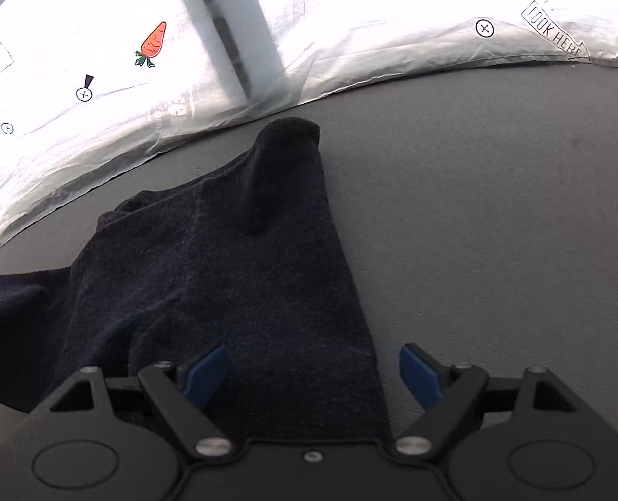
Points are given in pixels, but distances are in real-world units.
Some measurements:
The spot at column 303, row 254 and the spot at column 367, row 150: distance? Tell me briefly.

About 14.2 centimeters.

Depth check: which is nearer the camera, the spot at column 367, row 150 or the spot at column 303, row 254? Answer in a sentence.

That's the spot at column 303, row 254.

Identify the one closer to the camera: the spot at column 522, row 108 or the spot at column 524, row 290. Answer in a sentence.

The spot at column 524, row 290 is nearer.

